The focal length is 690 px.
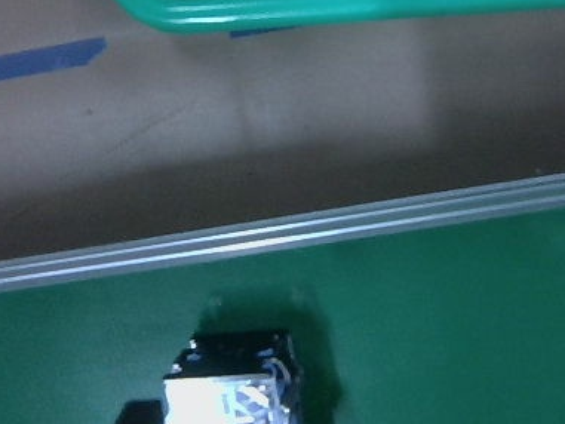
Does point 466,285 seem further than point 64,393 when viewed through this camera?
No

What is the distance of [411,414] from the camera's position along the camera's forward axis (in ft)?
0.754

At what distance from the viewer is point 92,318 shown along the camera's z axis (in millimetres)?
233

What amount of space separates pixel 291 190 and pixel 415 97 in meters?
0.063

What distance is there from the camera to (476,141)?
258mm

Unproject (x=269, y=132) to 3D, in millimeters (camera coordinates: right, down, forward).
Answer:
(-5, -32, 273)

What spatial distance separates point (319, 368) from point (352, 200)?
7.4cm

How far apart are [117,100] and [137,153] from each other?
0.023 meters

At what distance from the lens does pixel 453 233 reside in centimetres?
20.7

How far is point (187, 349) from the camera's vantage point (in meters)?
0.231

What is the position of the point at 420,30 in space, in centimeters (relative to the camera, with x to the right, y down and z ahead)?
(5.1, -6.8, 25.0)

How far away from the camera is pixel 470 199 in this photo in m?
0.207

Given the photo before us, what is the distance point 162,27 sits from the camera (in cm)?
24.1

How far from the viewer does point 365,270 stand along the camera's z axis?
21.5 cm

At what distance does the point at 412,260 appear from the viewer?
21.2 centimetres

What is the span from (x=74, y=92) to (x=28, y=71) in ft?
0.069

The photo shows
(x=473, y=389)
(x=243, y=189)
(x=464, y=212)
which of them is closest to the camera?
(x=464, y=212)

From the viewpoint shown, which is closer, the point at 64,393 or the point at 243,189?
the point at 64,393

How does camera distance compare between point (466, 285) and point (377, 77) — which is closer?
point (466, 285)

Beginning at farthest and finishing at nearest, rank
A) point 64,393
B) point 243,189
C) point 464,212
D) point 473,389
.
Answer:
point 243,189 > point 64,393 > point 473,389 > point 464,212

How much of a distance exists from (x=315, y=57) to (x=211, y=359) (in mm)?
118

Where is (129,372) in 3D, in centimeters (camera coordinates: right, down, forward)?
(-5.1, 5.3, 23.7)

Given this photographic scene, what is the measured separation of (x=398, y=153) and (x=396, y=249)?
0.213ft
